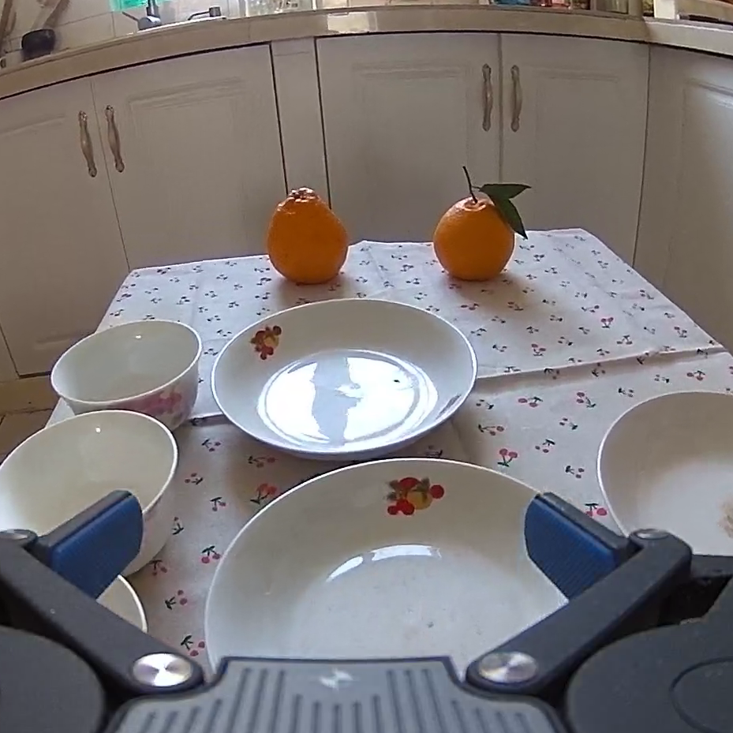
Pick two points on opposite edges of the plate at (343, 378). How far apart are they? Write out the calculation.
True size ≈ 17.7 cm
Edge pixels: (212, 378), (475, 378)
Size in pixels = 475 − 212 = 263 px
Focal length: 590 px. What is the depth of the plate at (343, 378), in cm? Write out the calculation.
Depth = focal length × true size ÷ size in pixels = 590 × 17.7 ÷ 263 = 39.7 cm
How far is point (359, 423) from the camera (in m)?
0.394
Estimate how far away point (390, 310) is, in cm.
46.5
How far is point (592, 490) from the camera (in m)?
0.322
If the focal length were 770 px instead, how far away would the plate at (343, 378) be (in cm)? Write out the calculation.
Depth = focal length × true size ÷ size in pixels = 770 × 17.7 ÷ 263 = 51.8 cm
